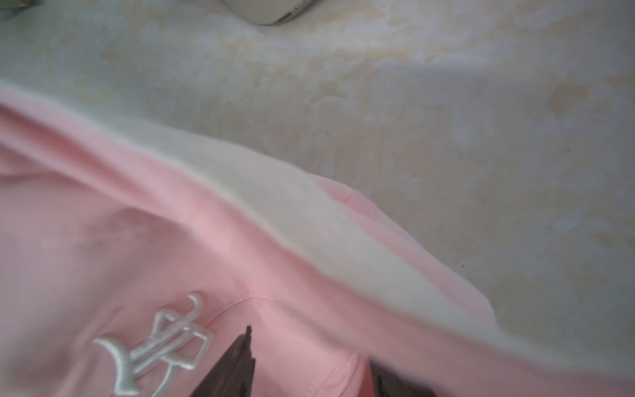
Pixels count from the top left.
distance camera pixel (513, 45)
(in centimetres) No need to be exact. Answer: 13 cm.
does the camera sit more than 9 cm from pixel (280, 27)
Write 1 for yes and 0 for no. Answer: 1
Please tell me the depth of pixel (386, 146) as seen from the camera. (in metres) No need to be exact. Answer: I'd say 0.15 m.
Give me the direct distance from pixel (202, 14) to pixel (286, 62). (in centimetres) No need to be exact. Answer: That's roughly 11 cm.
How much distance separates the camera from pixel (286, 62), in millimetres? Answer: 175 mm or so.
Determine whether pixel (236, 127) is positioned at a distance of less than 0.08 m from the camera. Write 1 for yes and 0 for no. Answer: 0
